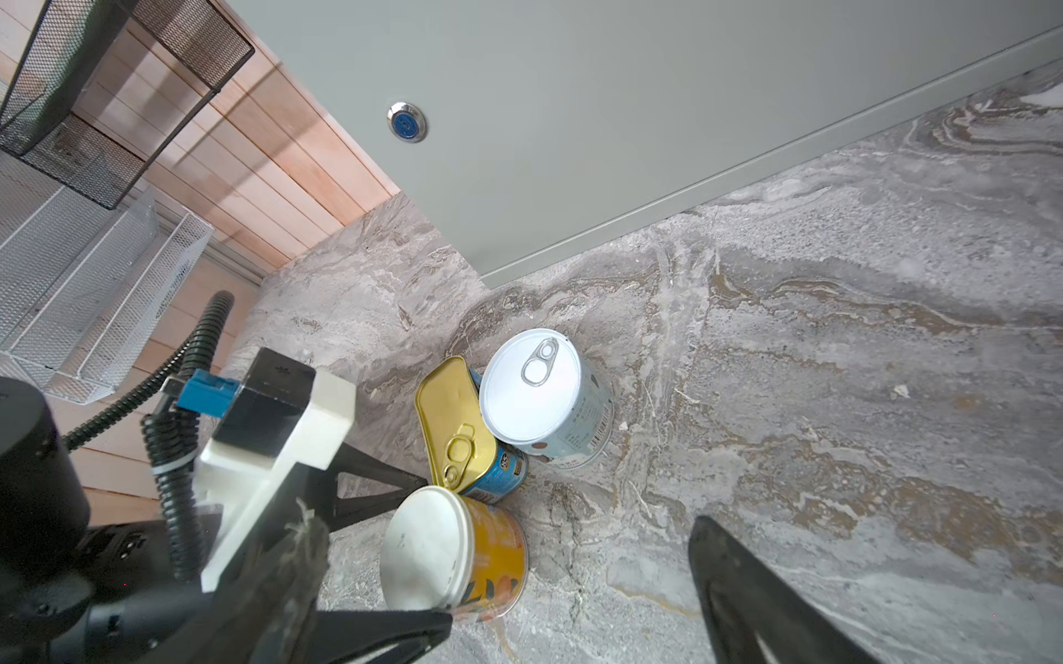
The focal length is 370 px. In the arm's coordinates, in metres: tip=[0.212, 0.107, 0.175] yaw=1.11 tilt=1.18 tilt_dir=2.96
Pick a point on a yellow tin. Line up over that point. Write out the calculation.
Yellow tin: at (478, 466)
Going straight down, the gripper lands at: (664, 574)
Gap right in the picture ≈ -0.094 m
Gap up in the picture ≈ 0.058 m
Picture right, in the arm's axes = (cos(yaw), sin(yaw)) = (cos(1.11), sin(1.11)) = (0.445, 0.896)
Picture up, in the arm's axes = (-sin(yaw), cos(yaw)) = (-0.896, 0.445)
Move = gap right · picture right + gap up · picture up = -0.094 · (0.445, 0.896) + 0.058 · (-0.896, 0.445) = (-0.094, -0.058) m
Target = tip + move = (0.212, 0.107) + (-0.094, -0.058) = (0.118, 0.049) m
Distance to move = √((-0.094)² + (-0.058)²) = 0.110 m
Already lined up (within 0.02 m)? 0.110 ≥ 0.02, so no
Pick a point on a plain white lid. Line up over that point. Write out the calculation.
Plain white lid: at (426, 551)
Going straight down, the gripper lands at: (664, 574)
Gap right in the picture ≈ -0.107 m
Gap up in the picture ≈ 0.011 m
Picture right, in the arm's axes = (cos(yaw), sin(yaw)) = (cos(1.11), sin(1.11)) = (0.445, 0.896)
Picture up, in the arm's axes = (-sin(yaw), cos(yaw)) = (-0.896, 0.445)
Move = gap right · picture right + gap up · picture up = -0.107 · (0.445, 0.896) + 0.011 · (-0.896, 0.445) = (-0.057, -0.091) m
Target = tip + move = (0.212, 0.107) + (-0.057, -0.091) = (0.155, 0.016) m
Distance to move = √((-0.057)² + (-0.091)²) = 0.107 m
Already lined up (within 0.02 m)? 0.107 ≥ 0.02, so no
